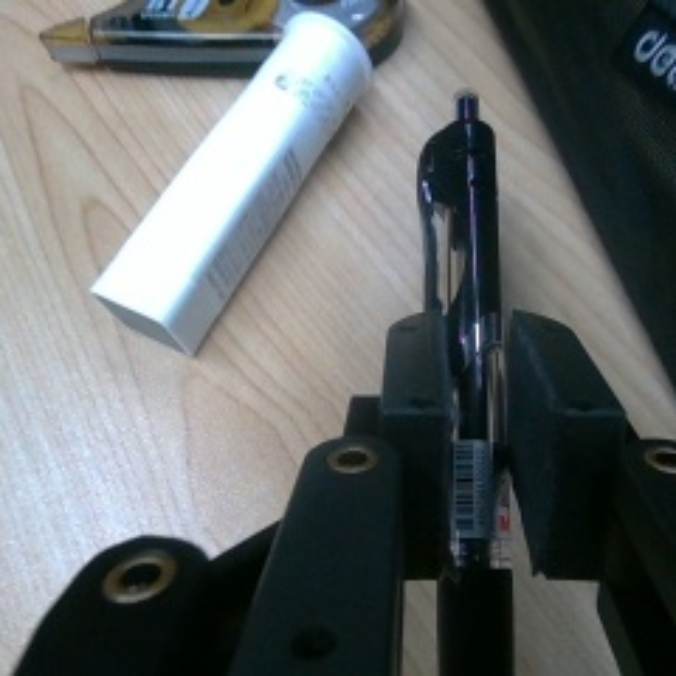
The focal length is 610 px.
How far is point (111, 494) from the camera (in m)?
0.127
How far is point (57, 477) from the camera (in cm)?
12.9
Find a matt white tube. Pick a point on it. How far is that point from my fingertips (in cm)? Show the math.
Where the fingertips would meet: at (461, 373), depth ~ 11.2 cm
Matt white tube: at (243, 176), depth ~ 13.9 cm
Forward = object depth - fingertip depth = 13.9 - 11.2 = 2.7 cm
Right of the fingertips ~ -4.7 cm
Down from the fingertips ~ -4.3 cm
Straight-line distance = sqrt(forward**2 + right**2 + down**2) = sqrt(2.7**2 + (-4.7)**2 + (-4.3)**2) = 6.9 cm
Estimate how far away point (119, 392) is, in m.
0.137
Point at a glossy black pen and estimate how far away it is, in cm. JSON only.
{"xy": [460, 212], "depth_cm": 11.2}
